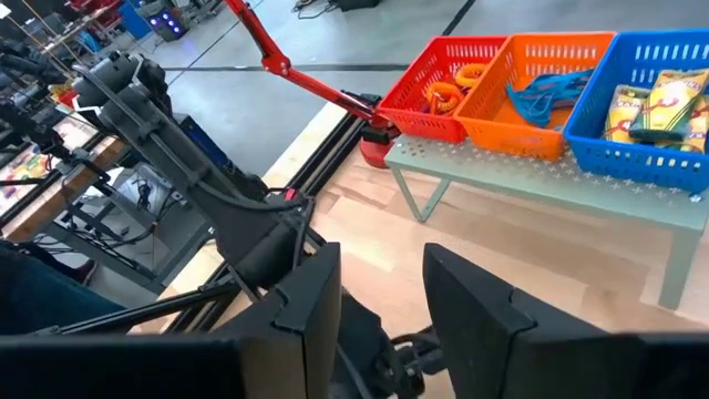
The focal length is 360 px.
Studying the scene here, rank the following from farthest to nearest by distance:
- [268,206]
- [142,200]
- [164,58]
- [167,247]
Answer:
[164,58]
[142,200]
[167,247]
[268,206]

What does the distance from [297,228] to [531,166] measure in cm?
25.2

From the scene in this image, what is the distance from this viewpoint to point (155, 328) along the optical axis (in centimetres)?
68.9

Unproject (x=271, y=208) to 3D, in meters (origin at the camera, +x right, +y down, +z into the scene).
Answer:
(-0.075, 0.010, 0.332)

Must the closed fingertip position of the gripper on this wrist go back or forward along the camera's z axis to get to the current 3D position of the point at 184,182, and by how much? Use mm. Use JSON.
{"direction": "forward", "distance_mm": 214}

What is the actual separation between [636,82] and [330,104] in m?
0.67

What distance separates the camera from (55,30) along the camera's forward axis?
4.99m

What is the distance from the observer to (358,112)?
687mm

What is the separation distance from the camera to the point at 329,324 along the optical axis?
0.273 ft

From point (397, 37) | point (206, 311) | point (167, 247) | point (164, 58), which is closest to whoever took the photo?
point (206, 311)

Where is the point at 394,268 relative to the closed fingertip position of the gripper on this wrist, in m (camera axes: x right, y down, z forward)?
(0.053, 0.091, 0.445)

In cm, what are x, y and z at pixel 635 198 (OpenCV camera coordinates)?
(24.8, 0.1, 31.2)

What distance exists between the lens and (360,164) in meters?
0.74

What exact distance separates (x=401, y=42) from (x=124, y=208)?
2.36 meters

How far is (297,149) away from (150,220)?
175.9 cm

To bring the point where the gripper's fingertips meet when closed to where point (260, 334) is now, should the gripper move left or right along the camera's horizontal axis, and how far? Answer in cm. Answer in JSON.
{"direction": "left", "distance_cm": 2.5}

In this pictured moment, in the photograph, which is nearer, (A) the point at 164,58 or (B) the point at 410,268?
(B) the point at 410,268

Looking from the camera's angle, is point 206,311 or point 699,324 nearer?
point 699,324

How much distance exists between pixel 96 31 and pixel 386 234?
6.92 metres

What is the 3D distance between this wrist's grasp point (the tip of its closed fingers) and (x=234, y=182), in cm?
27.3

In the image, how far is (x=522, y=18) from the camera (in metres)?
2.33

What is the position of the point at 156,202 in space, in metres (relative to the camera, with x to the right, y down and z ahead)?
(-1.282, 0.029, 2.325)

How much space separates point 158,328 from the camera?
2.243ft

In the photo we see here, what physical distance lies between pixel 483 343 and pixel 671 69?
0.43m

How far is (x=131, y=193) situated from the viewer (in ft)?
8.37

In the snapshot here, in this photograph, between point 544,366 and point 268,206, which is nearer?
point 544,366

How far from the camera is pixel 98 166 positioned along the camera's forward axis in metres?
1.52
